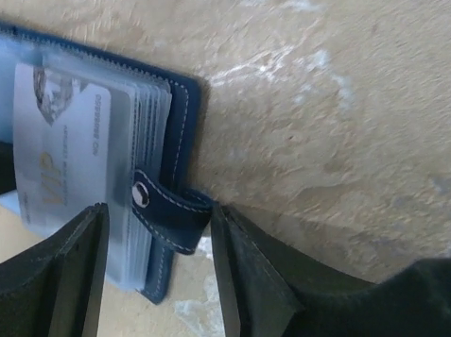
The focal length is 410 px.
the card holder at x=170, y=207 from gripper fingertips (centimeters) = 0.6
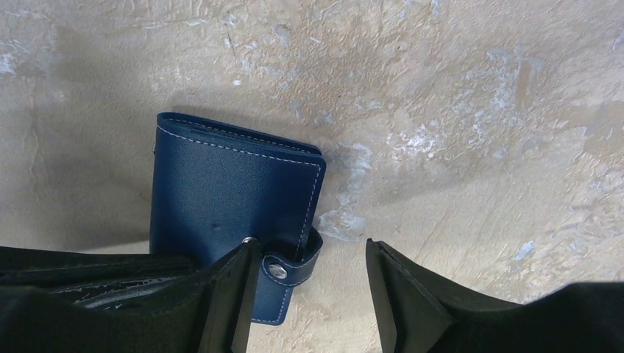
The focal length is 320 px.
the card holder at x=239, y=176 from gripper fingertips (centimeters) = 4.4
